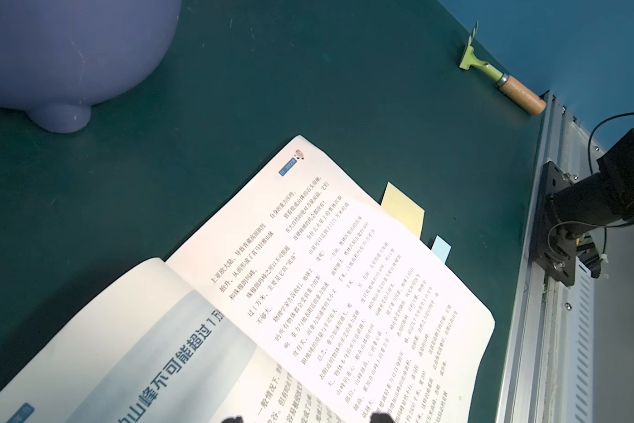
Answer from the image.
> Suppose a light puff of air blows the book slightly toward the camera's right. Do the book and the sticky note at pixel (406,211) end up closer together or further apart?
Closer together.
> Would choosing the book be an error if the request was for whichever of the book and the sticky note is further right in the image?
Yes.
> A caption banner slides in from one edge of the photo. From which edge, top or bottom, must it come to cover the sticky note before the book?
Top.
